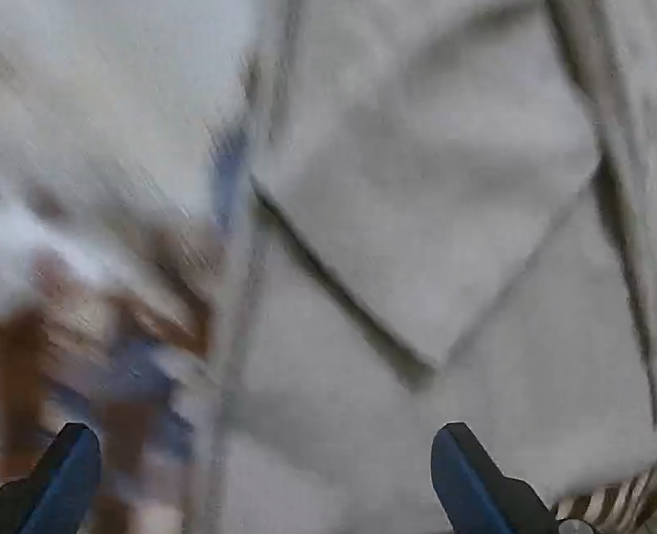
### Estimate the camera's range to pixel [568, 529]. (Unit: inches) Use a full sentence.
From the lens, pixel [568, 529] is about 2.9 in away.

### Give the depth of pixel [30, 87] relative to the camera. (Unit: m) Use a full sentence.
From where the picture was taken, pixel [30, 87] is about 0.104 m away.

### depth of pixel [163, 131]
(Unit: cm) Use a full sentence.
Seen from the camera, pixel [163, 131] lies at a depth of 12.3 cm.

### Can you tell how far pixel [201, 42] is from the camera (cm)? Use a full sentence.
Looking through the camera, pixel [201, 42] is about 12.3 cm away.

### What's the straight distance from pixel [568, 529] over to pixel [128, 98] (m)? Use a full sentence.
The estimated distance from pixel [128, 98] to pixel [568, 529] is 0.137 m.

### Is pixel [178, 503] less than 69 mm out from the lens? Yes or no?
No.

